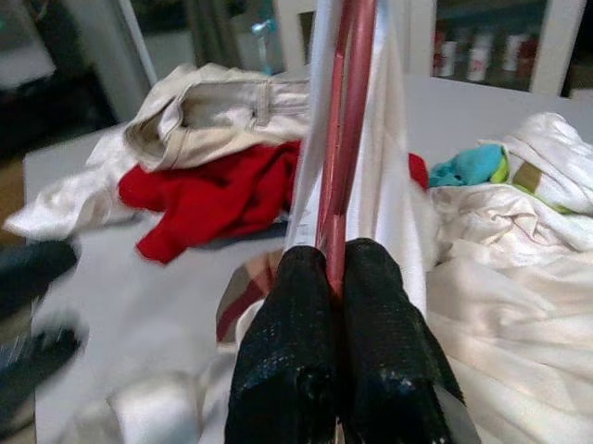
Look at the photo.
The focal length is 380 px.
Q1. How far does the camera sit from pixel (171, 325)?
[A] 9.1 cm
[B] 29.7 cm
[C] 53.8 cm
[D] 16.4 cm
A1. B

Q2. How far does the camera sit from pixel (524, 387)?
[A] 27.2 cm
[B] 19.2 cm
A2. B

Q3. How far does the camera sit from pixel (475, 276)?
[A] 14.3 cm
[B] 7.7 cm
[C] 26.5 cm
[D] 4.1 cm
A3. C

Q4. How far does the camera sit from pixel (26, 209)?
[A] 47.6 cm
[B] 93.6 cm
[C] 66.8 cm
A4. A

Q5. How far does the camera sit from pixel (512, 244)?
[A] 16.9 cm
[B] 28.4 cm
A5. B

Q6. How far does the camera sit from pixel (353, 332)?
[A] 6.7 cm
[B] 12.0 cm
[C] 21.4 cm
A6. A

